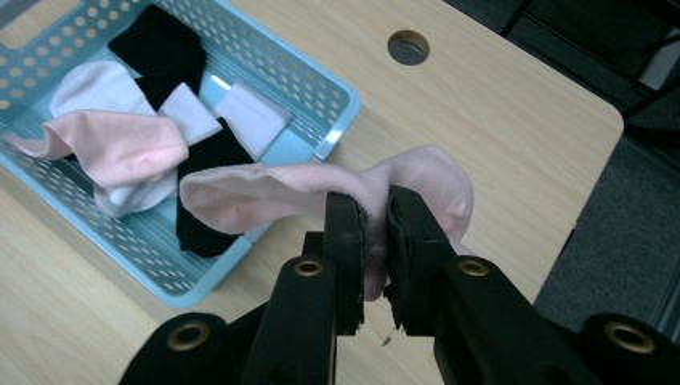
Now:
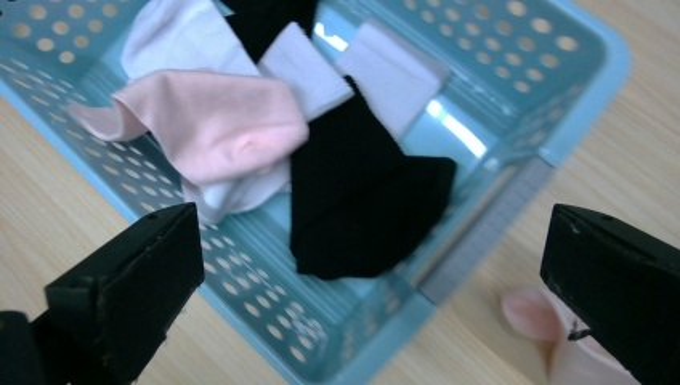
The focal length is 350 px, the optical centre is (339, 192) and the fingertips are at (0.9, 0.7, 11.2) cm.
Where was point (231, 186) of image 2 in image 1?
[132, 190]
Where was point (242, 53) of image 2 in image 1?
[146, 102]
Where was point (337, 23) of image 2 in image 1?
[218, 84]
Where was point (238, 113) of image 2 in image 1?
[137, 139]
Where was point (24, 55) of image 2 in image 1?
out of view
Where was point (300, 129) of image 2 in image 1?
[183, 150]
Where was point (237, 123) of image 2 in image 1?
[137, 146]
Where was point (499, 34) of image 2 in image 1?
[308, 90]
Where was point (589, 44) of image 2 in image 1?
[343, 94]
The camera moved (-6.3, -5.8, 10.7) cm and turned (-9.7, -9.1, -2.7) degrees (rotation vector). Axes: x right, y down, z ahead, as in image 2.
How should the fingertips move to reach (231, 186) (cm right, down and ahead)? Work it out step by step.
In image 1: (132, 190)
Lens distortion: small
Without the rotation = (132, 190) rotated by (9.7, 9.1, 2.7) degrees = (200, 124)
Disparity in y = 124 - 186 = -62 px
Pixels from centre = 124 - 192 = -68 px
Depth = (focal length · move down - pixels from centre · move ahead) / disparity = (350 · (-5.8) - (-68) · 10.7) / (-62) = (-2030 - (-727.6)) / (-62) = -1302.4 / (-62) = 21.0 cm
Right of the camera = (x - centre x) · depth / focal length = (231 - 339) · 21.0 / 350 = -6.5 cm
Down from the camera = (y - centre y) · depth / focal length = (186 - 192) · 21.0 / 350 = -0.4 cm
From the fingertips = (right, down, depth) - fingertips = (-6.5, -0.4, 21.0) - (0.9, 0.7, 11.2) = (-7.4, -1.1, 9.8) cm
Would the fingertips close on that exact spot? no
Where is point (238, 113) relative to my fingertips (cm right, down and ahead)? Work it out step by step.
In image 1: (137, 139)
Lens distortion: small
Without the rotation = (137, 139) rotated by (9.7, 9.1, 2.7) degrees = (203, 74)
Disparity in y = 74 - 113 = -39 px
Pixels from centre = 74 - 192 = -118 px
Depth = (focal length · move down - pixels from centre · move ahead) / disparity = (350 · (-5.8) - (-118) · 10.7) / (-39) = (-2030 - (-1262.6)) / (-39) = -767.4 / (-39) = 19.7 cm
Right of the camera = (x - centre x) · depth / focal length = (238 - 339) · 19.7 / 350 = -5.7 cm
Down from the camera = (y - centre y) · depth / focal length = (113 - 192) · 19.7 / 350 = -4.4 cm
From the fingertips = (right, down, depth) - fingertips = (-5.7, -4.4, 19.7) - (0.9, 0.7, 11.2) = (-6.6, -5.1, 8.5) cm
Would the fingertips close on that exact spot? no
